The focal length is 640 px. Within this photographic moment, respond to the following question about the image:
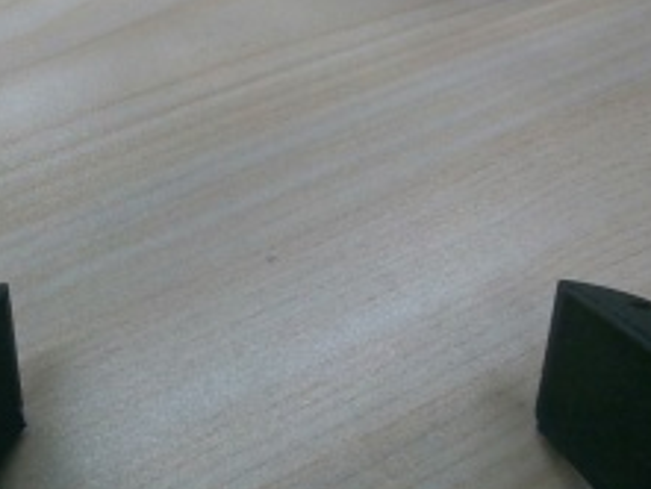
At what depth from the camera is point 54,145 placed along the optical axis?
0.12 m

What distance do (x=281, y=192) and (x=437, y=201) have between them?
3.0 cm

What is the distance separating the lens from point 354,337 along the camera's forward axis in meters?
0.11

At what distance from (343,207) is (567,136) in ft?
0.17

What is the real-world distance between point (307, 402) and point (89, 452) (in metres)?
0.04

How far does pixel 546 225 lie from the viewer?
0.13 metres

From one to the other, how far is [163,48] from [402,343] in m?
0.08

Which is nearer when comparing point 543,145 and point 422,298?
point 422,298

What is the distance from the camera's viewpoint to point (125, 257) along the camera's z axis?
0.364 ft

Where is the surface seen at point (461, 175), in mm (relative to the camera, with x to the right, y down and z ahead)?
(26, -13, 131)

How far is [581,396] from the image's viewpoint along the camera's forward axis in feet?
0.28

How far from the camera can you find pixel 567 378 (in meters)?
0.09

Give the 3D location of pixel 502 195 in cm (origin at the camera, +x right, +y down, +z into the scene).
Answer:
(3.3, -0.9, 12.9)

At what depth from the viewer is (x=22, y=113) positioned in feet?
0.41

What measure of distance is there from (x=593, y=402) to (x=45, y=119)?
0.11m

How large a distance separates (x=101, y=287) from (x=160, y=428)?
27mm

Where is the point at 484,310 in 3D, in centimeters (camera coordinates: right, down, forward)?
(2.7, 1.2, 11.6)

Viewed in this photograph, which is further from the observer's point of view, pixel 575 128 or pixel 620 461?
pixel 575 128

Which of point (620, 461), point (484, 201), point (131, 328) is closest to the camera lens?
point (620, 461)

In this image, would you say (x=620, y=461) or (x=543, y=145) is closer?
(x=620, y=461)

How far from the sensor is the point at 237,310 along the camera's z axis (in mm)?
109

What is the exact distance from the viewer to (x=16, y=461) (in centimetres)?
9.0

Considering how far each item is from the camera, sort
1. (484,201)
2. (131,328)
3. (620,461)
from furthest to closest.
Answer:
1. (484,201)
2. (131,328)
3. (620,461)
